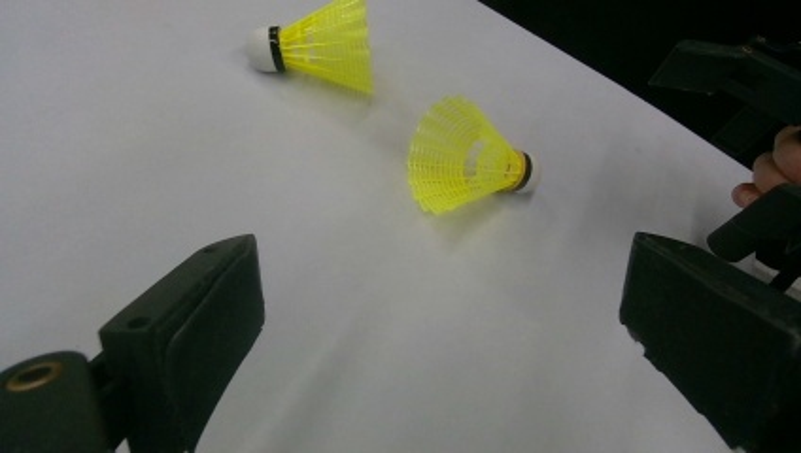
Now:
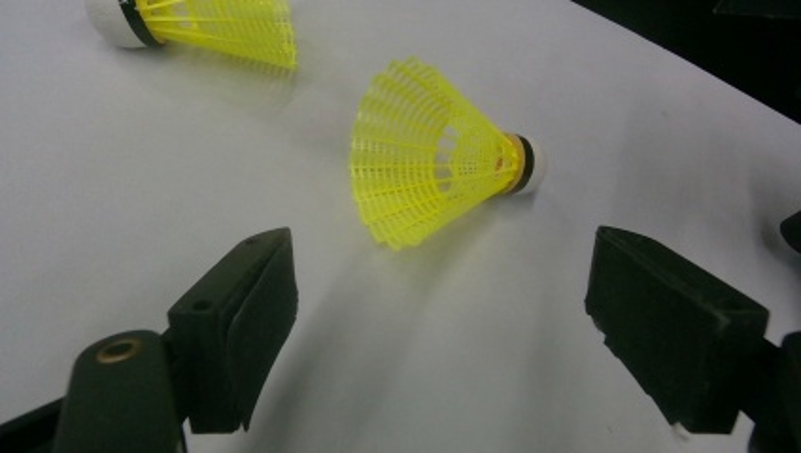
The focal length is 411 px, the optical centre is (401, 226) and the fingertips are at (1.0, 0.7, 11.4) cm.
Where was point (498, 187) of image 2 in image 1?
[506, 184]
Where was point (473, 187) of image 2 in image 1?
[488, 182]
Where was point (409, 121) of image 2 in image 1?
[450, 136]
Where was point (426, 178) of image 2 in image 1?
[457, 174]
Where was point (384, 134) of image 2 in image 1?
[433, 143]
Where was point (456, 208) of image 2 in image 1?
[476, 195]
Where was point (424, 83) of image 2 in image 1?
[464, 112]
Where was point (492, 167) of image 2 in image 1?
[502, 170]
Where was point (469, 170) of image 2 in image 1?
[487, 171]
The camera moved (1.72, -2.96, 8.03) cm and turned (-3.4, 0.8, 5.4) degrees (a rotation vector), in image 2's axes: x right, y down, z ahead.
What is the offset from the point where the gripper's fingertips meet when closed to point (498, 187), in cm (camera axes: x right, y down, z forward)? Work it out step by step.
In image 1: (506, 184)
Lens distortion: small
Corrected for the turn = (506, 184) rotated by (3.4, -0.8, -5.4) degrees = (495, 150)
Parallax in y = 150 − 187 = -37 px
Pixels from centre = 150 − 226 = -76 px
Depth = (focal length × move down − pixels from centre × move ahead) / parallax = (411 × (-2.96) − (-76) × 8.03) / (-37) = (-1216.56 − (-610.28)) / (-37) = -606.28 / (-37) = 16.4 cm
Right of the camera = (x − centre x) × depth / focal length = (498 − 401) × 16.4 / 411 = 3.9 cm
Down from the camera = (y − centre y) × depth / focal length = (187 − 226) × 16.4 / 411 = -1.6 cm
Offset = (right, down, depth) − fingertips = (3.9, -1.6, 16.4) − (1.0, 0.7, 11.4) = (2.9, -2.3, 5.0) cm
If I closed now, would that point be between the fingertips? no
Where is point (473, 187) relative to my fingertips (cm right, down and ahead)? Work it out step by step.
In image 1: (488, 182)
Lens distortion: small
Corrected for the turn = (488, 182) rotated by (3.4, -0.8, -5.4) degrees = (477, 150)
Parallax in y = 150 − 187 = -37 px
Pixels from centre = 150 − 226 = -76 px
Depth = (focal length × move down − pixels from centre × move ahead) / parallax = (411 × (-2.96) − (-76) × 8.03) / (-37) = (-1216.56 − (-610.28)) / (-37) = -606.28 / (-37) = 16.4 cm
Right of the camera = (x − centre x) × depth / focal length = (473 − 401) × 16.4 / 411 = 2.9 cm
Down from the camera = (y − centre y) × depth / focal length = (187 − 226) × 16.4 / 411 = -1.6 cm
Offset = (right, down, depth) − fingertips = (2.9, -1.6, 16.4) − (1.0, 0.7, 11.4) = (1.9, -2.3, 5.0) cm
If I closed now, would that point be between the fingertips? no
